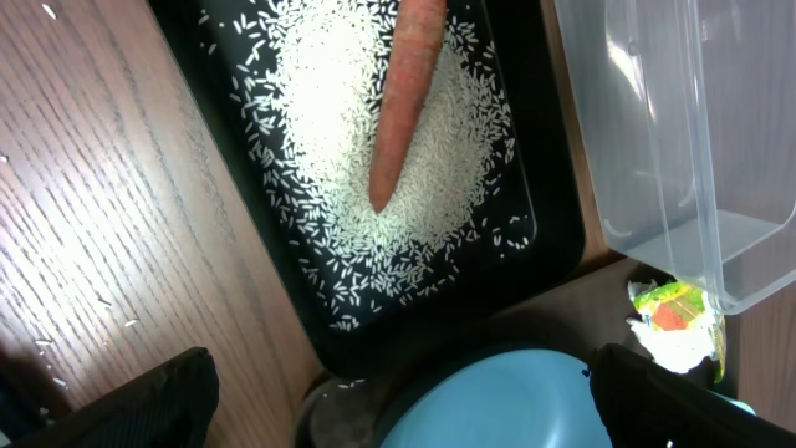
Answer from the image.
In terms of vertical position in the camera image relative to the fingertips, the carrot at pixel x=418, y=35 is further up.
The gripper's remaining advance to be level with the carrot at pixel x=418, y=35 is 167 mm.
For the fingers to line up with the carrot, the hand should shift 10 mm right.
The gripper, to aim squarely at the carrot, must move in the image up.
